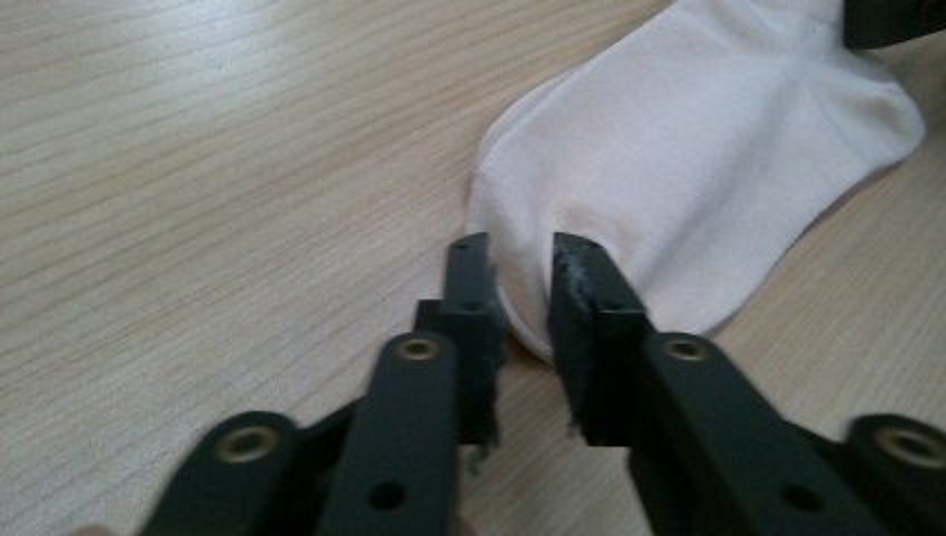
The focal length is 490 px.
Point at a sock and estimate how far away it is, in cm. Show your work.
Position in the image: (679, 152)
Edges: (610, 48), (757, 288)
Size in pixels = sqrt((757 - 610)**2 + (288 - 48)**2) = 281 px
True size ~ 8.3 cm
Depth = focal length * true size / size in pixels = 490 * 8.3 / 281 = 14.5 cm
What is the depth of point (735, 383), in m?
0.063
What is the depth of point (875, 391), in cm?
12.9
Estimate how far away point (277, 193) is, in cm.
12.0
